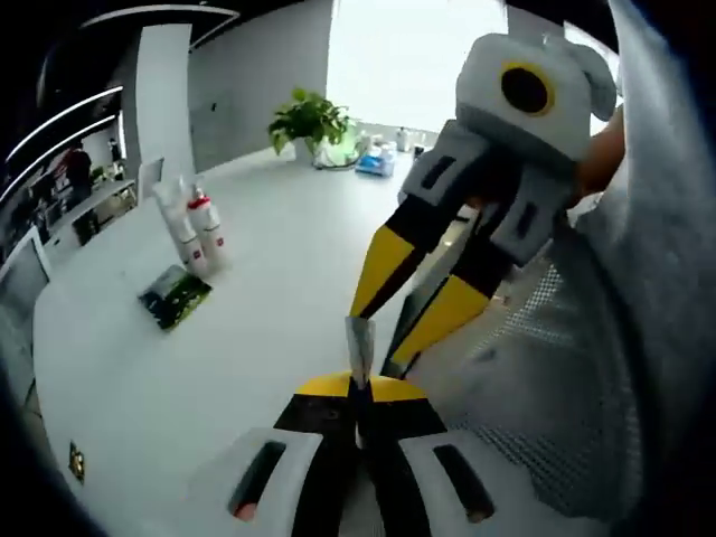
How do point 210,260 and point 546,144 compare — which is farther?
point 210,260

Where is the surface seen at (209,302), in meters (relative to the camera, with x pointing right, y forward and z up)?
(-0.237, 0.312, -0.053)

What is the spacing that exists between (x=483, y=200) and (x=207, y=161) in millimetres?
3744

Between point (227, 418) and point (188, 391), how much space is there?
6.6cm

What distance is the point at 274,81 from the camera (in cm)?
193.7

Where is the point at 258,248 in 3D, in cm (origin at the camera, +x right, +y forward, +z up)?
(-20.0, 42.8, 3.8)

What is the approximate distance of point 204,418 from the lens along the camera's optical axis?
0.176 metres

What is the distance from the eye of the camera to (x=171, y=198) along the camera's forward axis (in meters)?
0.274

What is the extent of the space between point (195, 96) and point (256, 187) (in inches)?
127.44

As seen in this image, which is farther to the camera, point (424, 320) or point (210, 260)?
point (210, 260)

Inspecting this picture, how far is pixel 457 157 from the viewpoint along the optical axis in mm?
108

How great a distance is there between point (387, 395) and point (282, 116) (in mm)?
1119

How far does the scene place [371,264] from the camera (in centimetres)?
11.0

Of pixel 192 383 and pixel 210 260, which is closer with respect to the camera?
pixel 192 383

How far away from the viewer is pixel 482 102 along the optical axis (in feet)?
0.274

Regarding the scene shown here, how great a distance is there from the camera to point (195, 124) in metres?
2.311

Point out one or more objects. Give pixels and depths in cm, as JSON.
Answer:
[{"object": "table", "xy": [269, 324], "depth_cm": 29.2}, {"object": "tube", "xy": [359, 348], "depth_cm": 9.6}]

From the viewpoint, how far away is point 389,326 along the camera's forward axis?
302 mm
